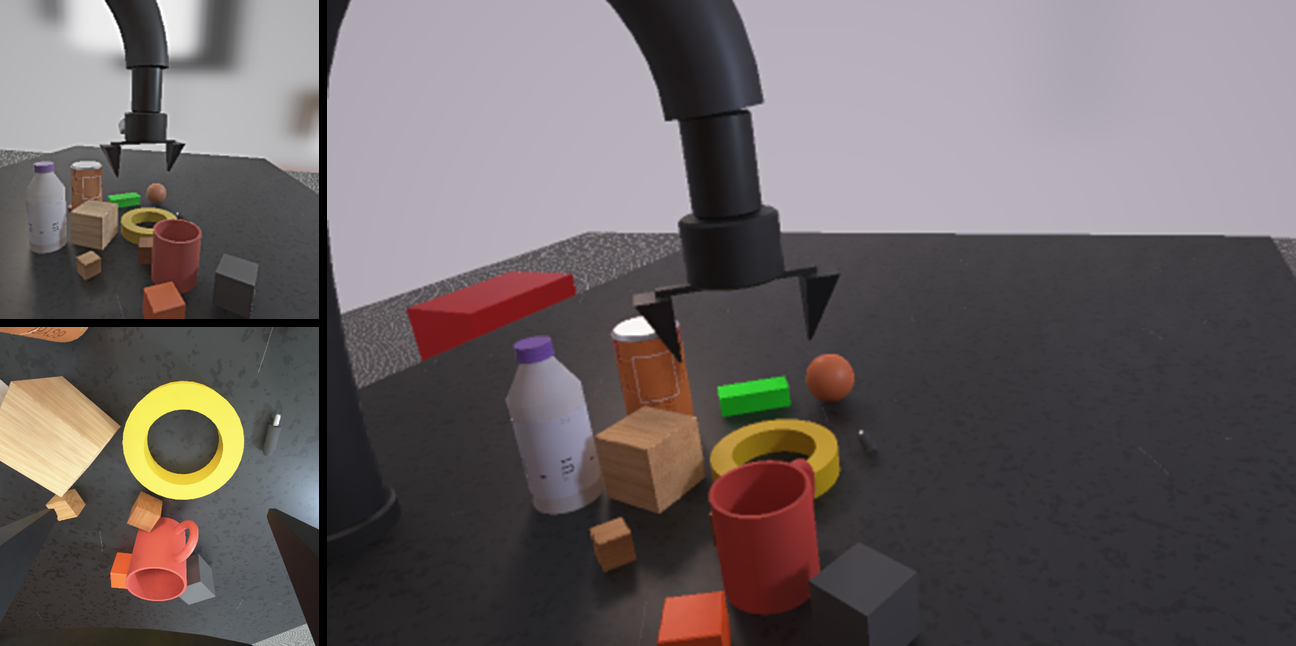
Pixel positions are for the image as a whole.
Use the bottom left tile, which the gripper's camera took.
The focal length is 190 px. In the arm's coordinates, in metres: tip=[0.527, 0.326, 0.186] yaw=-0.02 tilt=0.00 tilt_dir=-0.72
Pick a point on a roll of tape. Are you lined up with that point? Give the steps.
Roll of tape: at (185, 400)
Spot straight below the gripper: (171, 437)
Offset right in the image ≈ 0.013 m
Offset up in the image ≈ 0.038 m
Image right, in the arm's axes = (cos(yaw), sin(yaw)) = (cos(-0.02), sin(-0.02)) = (1.000, -0.020)
Image up, in the arm's axes = (-sin(yaw), cos(yaw)) = (0.020, 1.000)
Move = offset right * image right + offset up * image up = 0.013 * (1.000, -0.020) + 0.038 * (0.020, 1.000) = (0.014, 0.038) m
New position = tip + move = (0.527, 0.326) + (0.014, 0.038) = (0.541, 0.364) m
Length of the move = sqrt(0.014^2 + 0.038^2) = 0.040 m
Lined up (within 0.02 m)? 0.040 >= 0.02, so no
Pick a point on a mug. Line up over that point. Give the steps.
Mug: at (161, 556)
Spot straight below the gripper: (171, 437)
Offset right in the image ≈ -0.012 m
Offset up in the image ≈ -0.110 m
Image right, in the arm's axes = (cos(yaw), sin(yaw)) = (cos(-0.02), sin(-0.02)) = (1.000, -0.020)
Image up, in the arm's axes = (-sin(yaw), cos(yaw)) = (0.020, 1.000)
Move = offset right * image right + offset up * image up = -0.012 * (1.000, -0.020) + (-0.110) * (0.020, 1.000) = (-0.014, -0.110) m
New position = tip + move = (0.527, 0.326) + (-0.014, -0.110) = (0.513, 0.216) m
Length of the move = sqrt((-0.014)^2 + (-0.110)^2) = 0.111 m
Lined up to begin with (within 0.02 m)? 0.111 >= 0.02, so no
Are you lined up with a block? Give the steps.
Block: at (48, 432)
Spot straight below the gripper: (171, 437)
Offset right in the image ≈ -0.084 m
Offset up in the image ≈ 0.024 m
Image right, in the arm's axes = (cos(yaw), sin(yaw)) = (cos(-0.02), sin(-0.02)) = (1.000, -0.020)
Image up, in the arm's axes = (-sin(yaw), cos(yaw)) = (0.020, 1.000)
Move = offset right * image right + offset up * image up = -0.084 * (1.000, -0.020) + 0.024 * (0.020, 1.000) = (-0.084, 0.026) m
New position = tip + move = (0.527, 0.326) + (-0.084, 0.026) = (0.443, 0.352) m
Length of the move = sqrt((-0.084)^2 + 0.026^2) = 0.088 m
Lined up (within 0.02 m)? 0.088 >= 0.02, so no
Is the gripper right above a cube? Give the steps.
Cube: at (145, 511)
Spot straight below the gripper: (171, 437)
Offset right in the image ≈ -0.031 m
Offset up in the image ≈ -0.076 m
Image right, in the arm's axes = (cos(yaw), sin(yaw)) = (cos(-0.02), sin(-0.02)) = (1.000, -0.020)
Image up, in the arm's axes = (-sin(yaw), cos(yaw)) = (0.020, 1.000)
Move = offset right * image right + offset up * image up = -0.031 * (1.000, -0.020) + (-0.076) * (0.020, 1.000) = (-0.033, -0.075) m
New position = tip + move = (0.527, 0.326) + (-0.033, -0.075) = (0.494, 0.251) m
Length of the move = sqrt((-0.033)^2 + (-0.075)^2) = 0.082 m
Lined up (within 0.02 m)? 0.082 >= 0.02, so no
